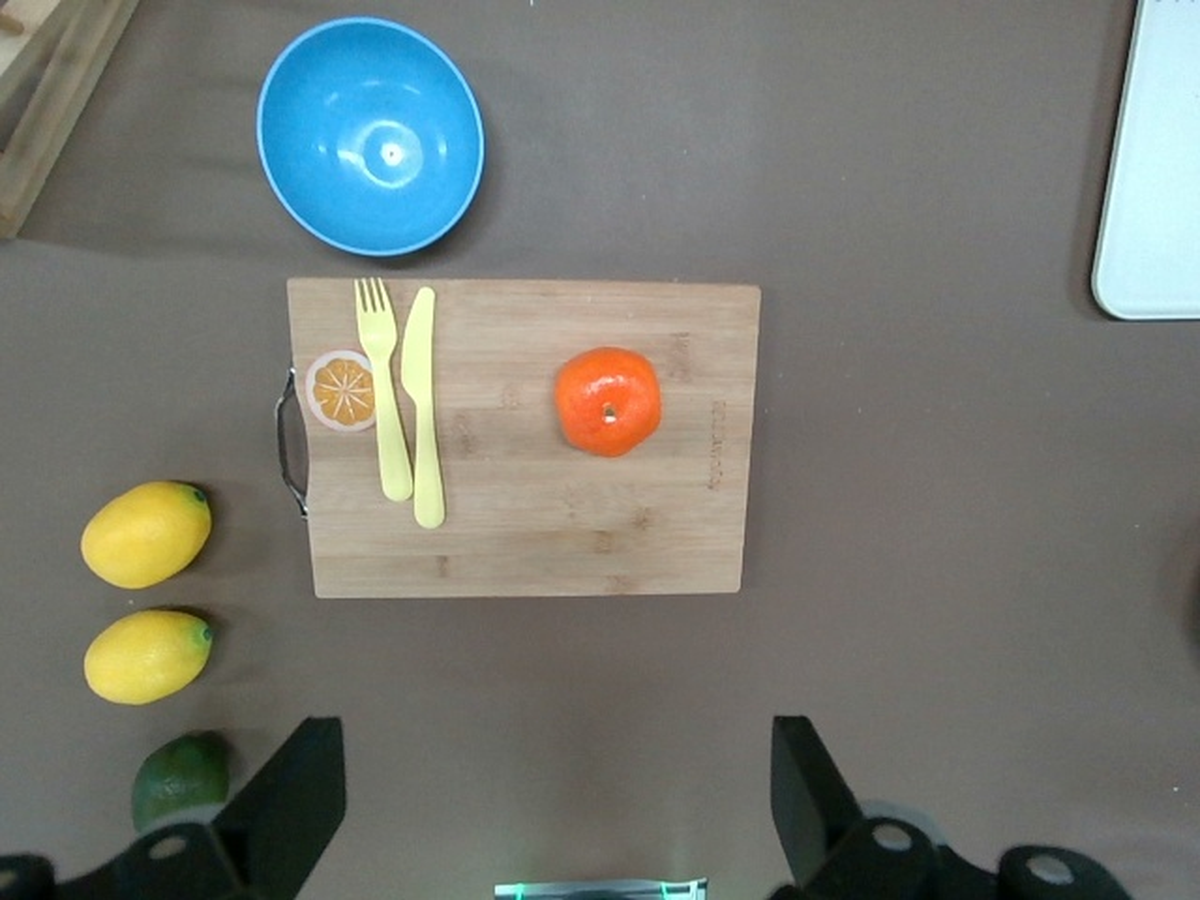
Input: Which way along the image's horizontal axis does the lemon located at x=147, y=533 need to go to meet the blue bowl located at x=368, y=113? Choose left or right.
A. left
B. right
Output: B. right
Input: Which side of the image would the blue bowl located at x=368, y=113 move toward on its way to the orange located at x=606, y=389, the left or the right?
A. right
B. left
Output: A. right
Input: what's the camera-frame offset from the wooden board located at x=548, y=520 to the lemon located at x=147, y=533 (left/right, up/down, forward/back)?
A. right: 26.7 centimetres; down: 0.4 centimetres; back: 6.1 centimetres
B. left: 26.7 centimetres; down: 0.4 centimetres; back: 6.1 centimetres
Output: B. left: 26.7 centimetres; down: 0.4 centimetres; back: 6.1 centimetres
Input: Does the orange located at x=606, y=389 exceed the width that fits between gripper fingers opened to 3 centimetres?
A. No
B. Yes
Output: B. Yes
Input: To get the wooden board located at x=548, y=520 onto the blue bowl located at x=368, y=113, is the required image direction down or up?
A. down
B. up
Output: B. up
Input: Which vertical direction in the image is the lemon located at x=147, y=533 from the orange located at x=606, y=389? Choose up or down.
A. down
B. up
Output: A. down
